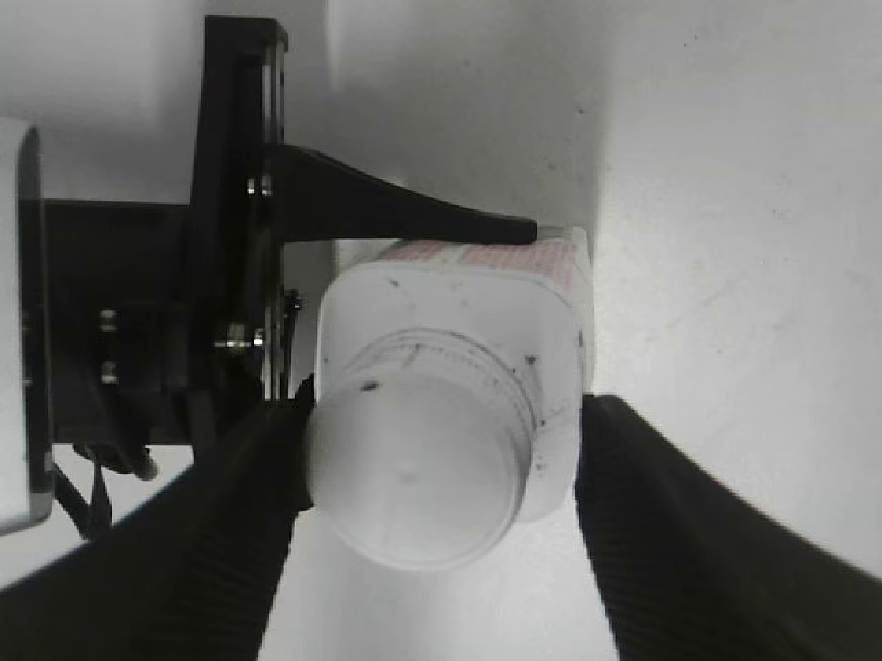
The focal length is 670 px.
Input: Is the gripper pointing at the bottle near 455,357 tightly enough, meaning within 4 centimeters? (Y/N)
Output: Y
